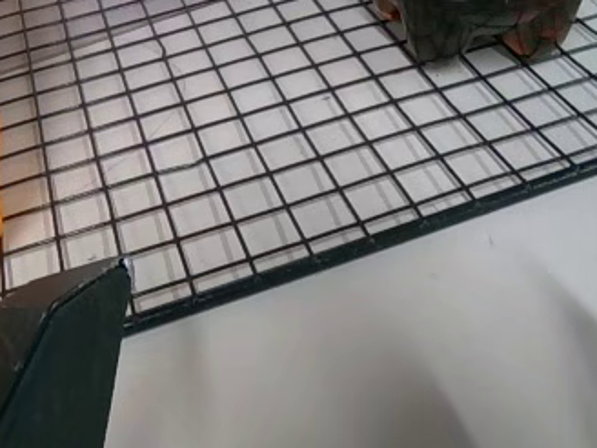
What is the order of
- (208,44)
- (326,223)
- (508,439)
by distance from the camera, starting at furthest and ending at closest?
(208,44) > (326,223) > (508,439)

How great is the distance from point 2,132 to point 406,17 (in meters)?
0.118

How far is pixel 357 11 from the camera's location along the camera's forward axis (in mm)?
231

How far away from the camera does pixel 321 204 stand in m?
0.170

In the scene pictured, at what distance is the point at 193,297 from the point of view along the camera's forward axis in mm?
155

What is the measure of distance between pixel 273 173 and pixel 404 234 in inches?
1.50

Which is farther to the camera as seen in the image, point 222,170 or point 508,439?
point 222,170

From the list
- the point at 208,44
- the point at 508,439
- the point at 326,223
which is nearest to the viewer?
the point at 508,439

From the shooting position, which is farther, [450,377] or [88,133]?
[88,133]

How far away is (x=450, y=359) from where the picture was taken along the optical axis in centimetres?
13.8

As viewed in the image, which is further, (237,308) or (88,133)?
(88,133)

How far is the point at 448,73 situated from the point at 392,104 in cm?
2.1

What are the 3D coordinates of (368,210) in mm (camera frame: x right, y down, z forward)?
(16, -3, 168)

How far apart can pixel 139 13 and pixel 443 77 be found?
4.32 inches

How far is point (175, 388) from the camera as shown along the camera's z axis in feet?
0.460

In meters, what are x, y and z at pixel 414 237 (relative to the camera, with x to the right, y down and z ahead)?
(0.026, 0.003, 0.161)

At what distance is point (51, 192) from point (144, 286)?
0.149ft

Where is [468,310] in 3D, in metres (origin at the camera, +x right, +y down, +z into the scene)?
(0.035, 0.018, 0.145)

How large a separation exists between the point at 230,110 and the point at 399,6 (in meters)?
0.053

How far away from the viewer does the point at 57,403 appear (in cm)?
7.5

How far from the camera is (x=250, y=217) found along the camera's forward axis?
17.0 cm

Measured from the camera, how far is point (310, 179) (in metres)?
0.177

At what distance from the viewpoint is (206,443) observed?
131mm
